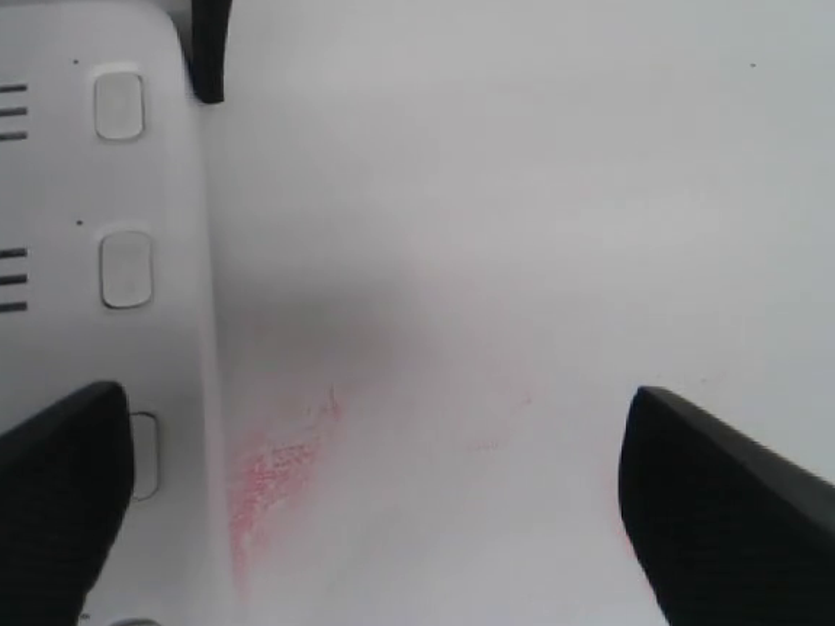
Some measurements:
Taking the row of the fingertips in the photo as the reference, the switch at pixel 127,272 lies above it.
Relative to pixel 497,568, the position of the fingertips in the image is higher.
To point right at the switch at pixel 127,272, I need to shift 56 millimeters left and 16 millimeters up.
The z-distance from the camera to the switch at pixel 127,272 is 165 millimeters.
